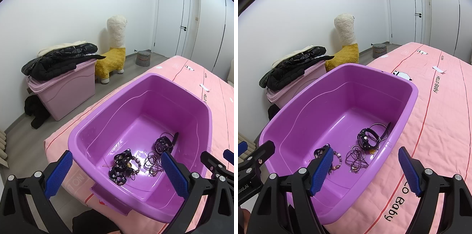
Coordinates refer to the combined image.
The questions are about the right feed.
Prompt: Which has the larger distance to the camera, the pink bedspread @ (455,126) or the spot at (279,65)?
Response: the spot at (279,65)

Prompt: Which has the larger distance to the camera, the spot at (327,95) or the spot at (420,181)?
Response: the spot at (327,95)

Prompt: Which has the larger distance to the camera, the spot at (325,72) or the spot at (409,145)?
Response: the spot at (325,72)

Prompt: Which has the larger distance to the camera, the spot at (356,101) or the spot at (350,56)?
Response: the spot at (350,56)

